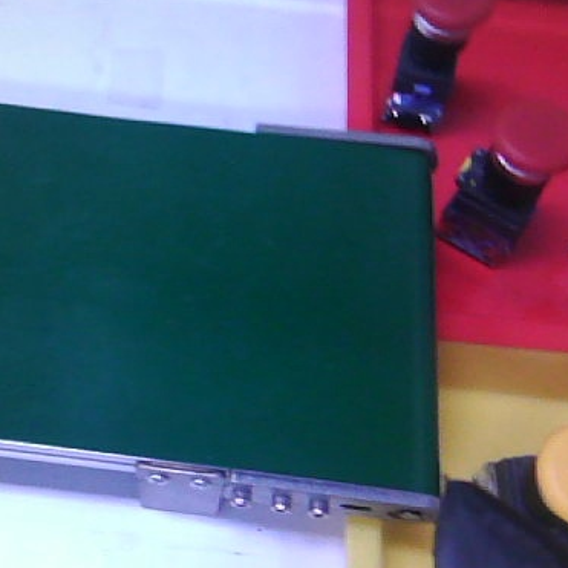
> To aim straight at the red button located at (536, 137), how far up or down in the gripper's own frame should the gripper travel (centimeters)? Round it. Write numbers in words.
up four centimetres
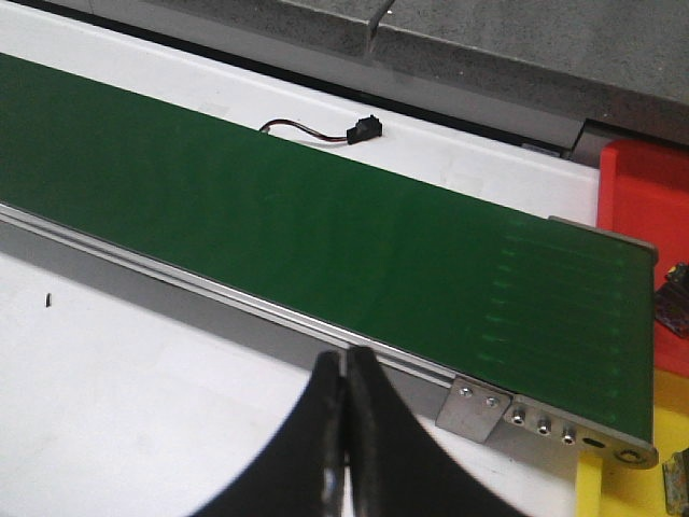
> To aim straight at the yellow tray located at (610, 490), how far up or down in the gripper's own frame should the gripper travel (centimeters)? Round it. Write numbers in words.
down nineteen centimetres
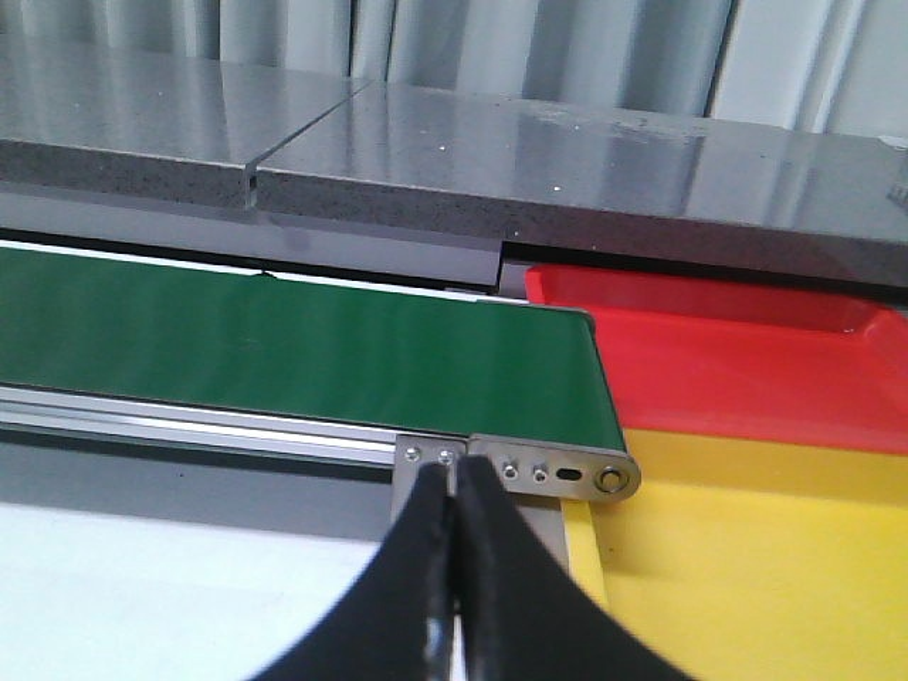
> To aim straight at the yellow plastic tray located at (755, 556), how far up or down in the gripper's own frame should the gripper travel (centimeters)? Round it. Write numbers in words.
down seventeen centimetres
